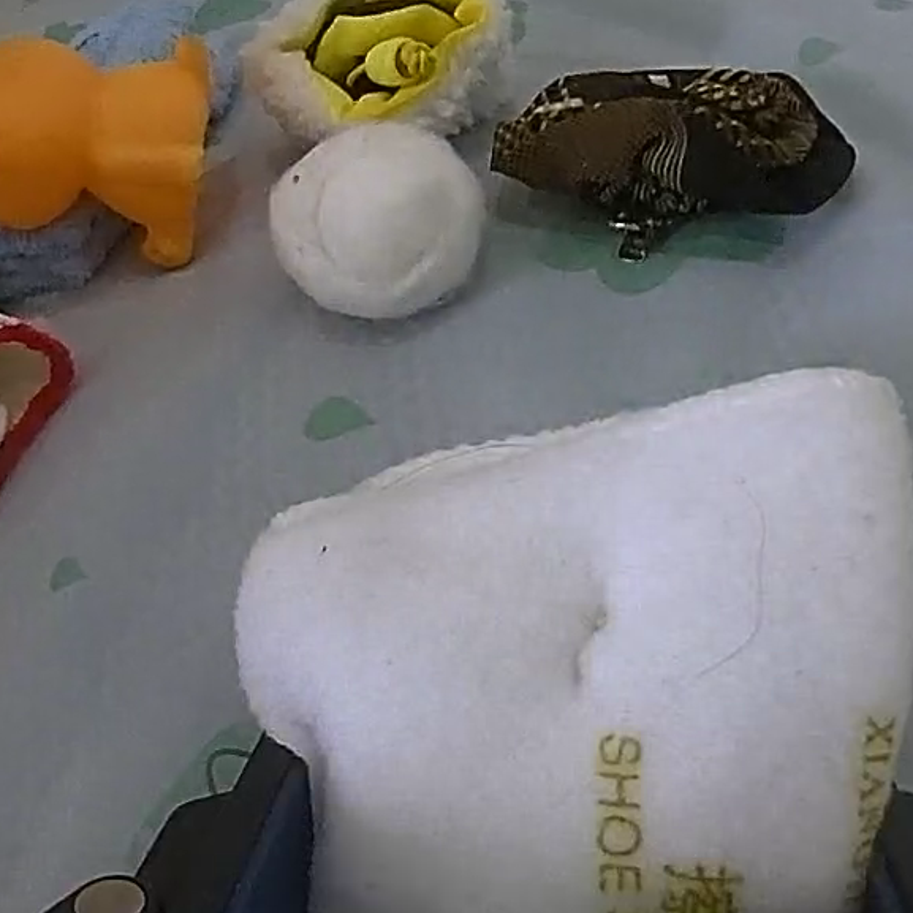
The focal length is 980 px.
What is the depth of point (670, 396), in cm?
17.4
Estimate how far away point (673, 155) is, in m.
0.19
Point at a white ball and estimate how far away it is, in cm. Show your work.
Position in the image: (378, 217)
Edge pixels: (304, 290), (457, 155)
Span in the image = √((457 − 304)² + (290 − 155)²) = 204 px
Real span ≈ 4.1 cm
Depth = focal length × real span / span in the image = 980 × 4.1 / 204 = 19.7 cm
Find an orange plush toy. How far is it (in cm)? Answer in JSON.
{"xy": [27, 132], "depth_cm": 18.6}
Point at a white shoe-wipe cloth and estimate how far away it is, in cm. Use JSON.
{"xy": [589, 689], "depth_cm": 9.6}
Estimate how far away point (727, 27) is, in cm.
26.5
